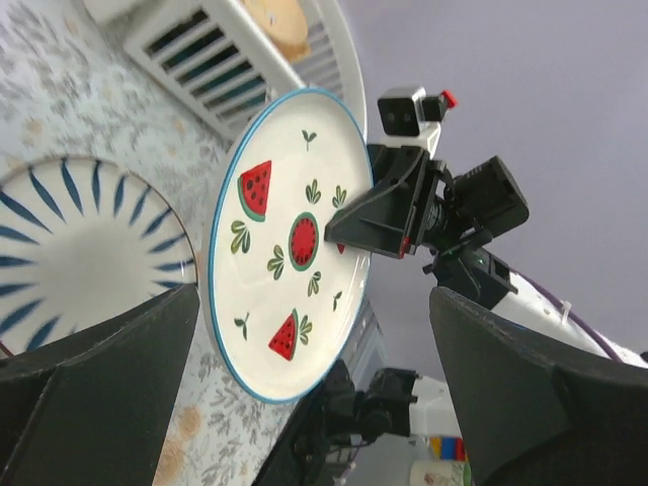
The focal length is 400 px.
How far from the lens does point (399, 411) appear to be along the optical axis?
0.522m

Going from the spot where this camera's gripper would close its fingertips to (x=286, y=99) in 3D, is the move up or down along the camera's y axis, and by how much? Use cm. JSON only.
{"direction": "up", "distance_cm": 9.8}

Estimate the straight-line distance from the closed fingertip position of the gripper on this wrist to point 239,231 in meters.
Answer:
0.080

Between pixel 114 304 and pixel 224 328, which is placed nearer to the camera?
pixel 224 328

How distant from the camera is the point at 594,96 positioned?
56.7cm

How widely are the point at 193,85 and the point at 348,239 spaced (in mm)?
287

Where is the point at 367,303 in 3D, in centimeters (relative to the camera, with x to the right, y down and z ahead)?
(10.8, 12.0, 84.7)

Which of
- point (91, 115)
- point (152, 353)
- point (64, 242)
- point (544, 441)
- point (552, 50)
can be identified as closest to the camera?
point (544, 441)

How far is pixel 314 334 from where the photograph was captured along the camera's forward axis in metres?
0.303

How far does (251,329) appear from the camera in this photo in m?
0.233

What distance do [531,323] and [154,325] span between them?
404mm

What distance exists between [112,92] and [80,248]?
0.184 metres

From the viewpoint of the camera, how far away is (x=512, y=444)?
0.088m

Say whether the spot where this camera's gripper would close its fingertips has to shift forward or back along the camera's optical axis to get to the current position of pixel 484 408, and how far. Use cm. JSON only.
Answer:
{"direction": "back", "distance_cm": 4.7}

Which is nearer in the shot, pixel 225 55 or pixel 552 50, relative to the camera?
pixel 225 55

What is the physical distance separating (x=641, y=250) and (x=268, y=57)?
0.624m

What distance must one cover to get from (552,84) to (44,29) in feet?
2.114

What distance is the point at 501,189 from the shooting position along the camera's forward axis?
14.60 inches

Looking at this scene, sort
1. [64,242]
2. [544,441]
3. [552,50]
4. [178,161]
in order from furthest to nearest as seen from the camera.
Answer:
[552,50], [178,161], [64,242], [544,441]

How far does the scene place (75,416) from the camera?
0.246 feet

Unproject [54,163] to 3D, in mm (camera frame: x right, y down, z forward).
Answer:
(-223, -71, 335)

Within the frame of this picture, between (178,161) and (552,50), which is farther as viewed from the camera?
(552,50)

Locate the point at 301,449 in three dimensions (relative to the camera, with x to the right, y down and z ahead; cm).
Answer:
(-2.0, 27.1, 52.9)

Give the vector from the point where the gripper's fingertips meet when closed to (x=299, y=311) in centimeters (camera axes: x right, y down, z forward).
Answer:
(-1.1, 2.8, 13.3)

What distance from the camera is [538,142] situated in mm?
617

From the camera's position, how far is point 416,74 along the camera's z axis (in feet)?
2.145
